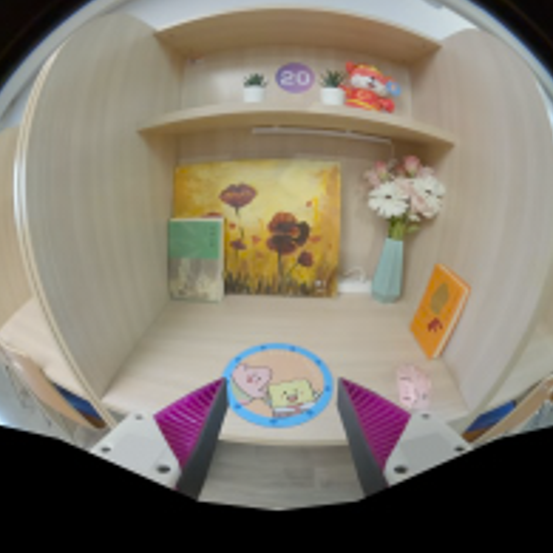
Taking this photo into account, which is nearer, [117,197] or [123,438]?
[123,438]

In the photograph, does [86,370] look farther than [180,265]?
No

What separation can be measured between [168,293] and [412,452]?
0.76 meters

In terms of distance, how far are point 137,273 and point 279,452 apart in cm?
98.6

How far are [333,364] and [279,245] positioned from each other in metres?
0.36

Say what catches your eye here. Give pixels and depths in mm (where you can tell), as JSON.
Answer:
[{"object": "orange card", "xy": [438, 310], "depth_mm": 471}, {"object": "flower painting", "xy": [256, 225], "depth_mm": 699}, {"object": "shelf", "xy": [287, 126]}, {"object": "pale desk", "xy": [160, 367], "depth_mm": 471}]

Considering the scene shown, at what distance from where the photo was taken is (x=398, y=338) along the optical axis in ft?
1.83

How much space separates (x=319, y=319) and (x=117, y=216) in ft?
1.81

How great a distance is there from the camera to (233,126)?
0.59 meters

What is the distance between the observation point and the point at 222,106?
0.41 m

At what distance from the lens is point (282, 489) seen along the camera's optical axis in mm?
760

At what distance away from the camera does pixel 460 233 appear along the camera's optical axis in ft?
1.42

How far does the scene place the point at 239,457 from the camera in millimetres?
910

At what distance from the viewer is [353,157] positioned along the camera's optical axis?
662mm

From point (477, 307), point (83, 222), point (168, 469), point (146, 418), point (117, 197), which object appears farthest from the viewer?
point (117, 197)

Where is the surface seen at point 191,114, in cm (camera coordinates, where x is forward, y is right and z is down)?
(42.0, -18.0, -34.5)

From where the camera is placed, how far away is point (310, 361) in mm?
500

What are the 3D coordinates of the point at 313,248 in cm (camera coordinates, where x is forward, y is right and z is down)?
(69.9, 10.5, -8.1)
